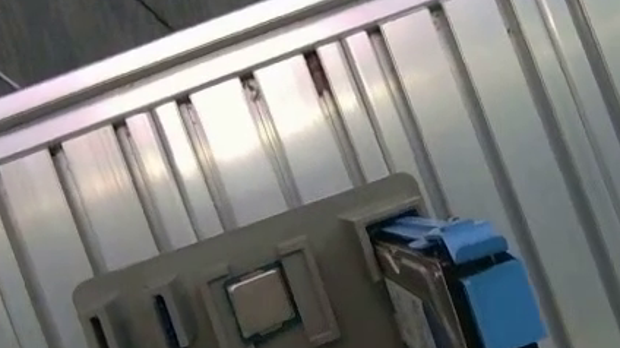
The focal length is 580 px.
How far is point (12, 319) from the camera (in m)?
0.337
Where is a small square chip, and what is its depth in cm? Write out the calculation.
Position in the image: (256, 300)
Opposite edges: (252, 274), (271, 333)
Apparent size = sqrt((271 - 252)^2 + (333 - 274)^2) = 62 px
Actual size: about 3.4 cm
Distance from the camera = focal length * actual size / apparent size = 580 * 3.4 / 62 = 31.8 cm
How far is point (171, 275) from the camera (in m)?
0.327
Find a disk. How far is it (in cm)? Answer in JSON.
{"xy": [436, 334], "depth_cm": 22.0}
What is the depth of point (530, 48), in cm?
34.7
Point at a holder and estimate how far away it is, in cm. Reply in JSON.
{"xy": [152, 284], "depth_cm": 32.0}
